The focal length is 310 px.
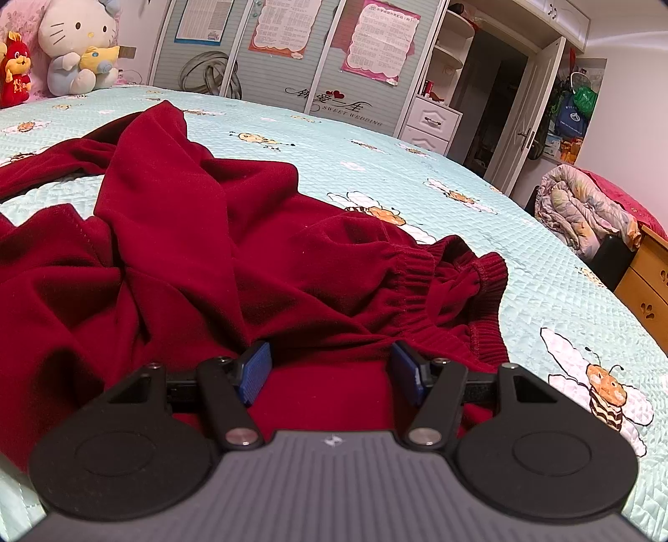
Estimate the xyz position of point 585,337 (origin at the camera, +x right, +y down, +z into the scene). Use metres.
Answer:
(0.310, 0.081, 0.285)

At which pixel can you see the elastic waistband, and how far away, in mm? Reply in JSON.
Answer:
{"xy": [472, 288], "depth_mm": 215}

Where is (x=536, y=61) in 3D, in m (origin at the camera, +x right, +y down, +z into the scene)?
(2.002, -2.090, 2.047)

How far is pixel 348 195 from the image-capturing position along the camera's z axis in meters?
0.44

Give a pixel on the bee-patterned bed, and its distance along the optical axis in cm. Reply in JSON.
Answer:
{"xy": [543, 267], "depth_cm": 45.8}

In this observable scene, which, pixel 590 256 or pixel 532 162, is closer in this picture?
pixel 590 256

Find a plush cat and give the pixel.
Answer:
(77, 46)

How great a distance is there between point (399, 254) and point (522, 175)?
2836 mm

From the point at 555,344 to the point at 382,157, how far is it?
0.68m

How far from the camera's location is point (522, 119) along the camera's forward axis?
223.4 cm

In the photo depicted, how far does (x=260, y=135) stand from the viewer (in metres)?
0.66

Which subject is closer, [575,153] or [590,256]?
[590,256]

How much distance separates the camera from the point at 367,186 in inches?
20.09

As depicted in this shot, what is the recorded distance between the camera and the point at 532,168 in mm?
2271

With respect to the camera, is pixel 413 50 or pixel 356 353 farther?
pixel 413 50

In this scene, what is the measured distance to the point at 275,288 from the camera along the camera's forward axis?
141mm

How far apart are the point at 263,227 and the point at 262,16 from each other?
2.49m

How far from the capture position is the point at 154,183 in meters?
0.19

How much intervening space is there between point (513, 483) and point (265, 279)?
4.96 inches

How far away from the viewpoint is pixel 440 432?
0.06m
